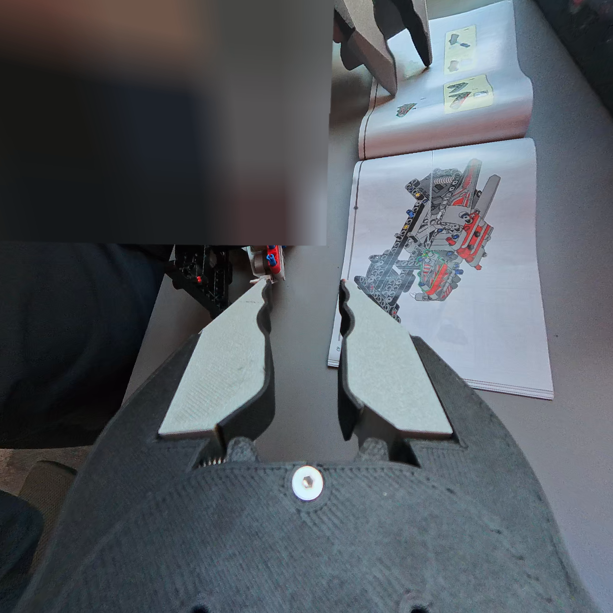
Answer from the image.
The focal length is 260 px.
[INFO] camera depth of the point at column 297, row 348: 0.197 m
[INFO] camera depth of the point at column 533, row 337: 0.152 m
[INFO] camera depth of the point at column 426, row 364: 0.083 m
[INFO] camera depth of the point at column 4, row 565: 0.185 m
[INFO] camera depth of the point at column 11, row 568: 0.188 m
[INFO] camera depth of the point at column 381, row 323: 0.100 m
